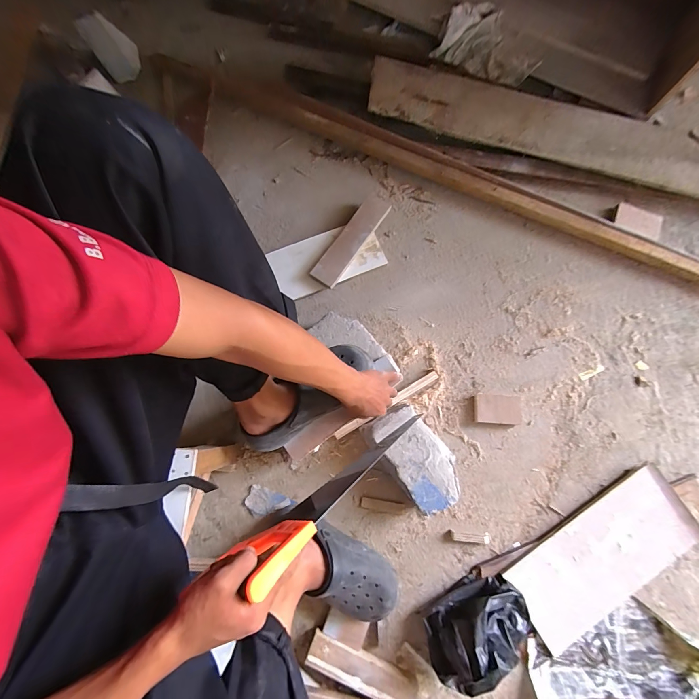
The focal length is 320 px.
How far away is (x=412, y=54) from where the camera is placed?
0.933m

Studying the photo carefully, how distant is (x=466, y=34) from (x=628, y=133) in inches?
20.22

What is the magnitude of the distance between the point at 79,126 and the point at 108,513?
37.0 centimetres

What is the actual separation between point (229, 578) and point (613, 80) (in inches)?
53.54

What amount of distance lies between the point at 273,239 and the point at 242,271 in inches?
19.24

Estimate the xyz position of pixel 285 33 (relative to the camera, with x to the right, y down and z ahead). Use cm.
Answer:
(-18.7, -92.0, 93.2)

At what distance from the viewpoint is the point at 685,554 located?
655 mm

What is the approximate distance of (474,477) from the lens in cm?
69.4

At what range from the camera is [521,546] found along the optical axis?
0.661 meters

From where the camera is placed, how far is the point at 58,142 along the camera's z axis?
0.661 ft

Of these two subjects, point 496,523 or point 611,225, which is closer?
point 496,523

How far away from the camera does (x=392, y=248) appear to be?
2.652 feet

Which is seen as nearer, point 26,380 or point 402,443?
point 26,380

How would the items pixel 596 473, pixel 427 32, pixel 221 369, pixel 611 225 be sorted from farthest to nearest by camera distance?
pixel 427 32 > pixel 611 225 > pixel 596 473 > pixel 221 369

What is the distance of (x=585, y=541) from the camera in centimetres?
64.7

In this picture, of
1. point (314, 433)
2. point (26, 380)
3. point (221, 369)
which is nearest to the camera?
point (26, 380)

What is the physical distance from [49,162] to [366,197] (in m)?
0.700

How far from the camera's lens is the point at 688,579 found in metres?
0.649

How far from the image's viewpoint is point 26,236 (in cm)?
17.9

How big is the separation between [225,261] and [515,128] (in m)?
0.874

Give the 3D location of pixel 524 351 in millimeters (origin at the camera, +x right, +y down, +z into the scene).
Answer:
(411, 4, 750)

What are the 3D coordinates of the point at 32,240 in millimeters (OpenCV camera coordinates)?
(-180, -62, 181)

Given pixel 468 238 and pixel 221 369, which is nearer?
pixel 221 369
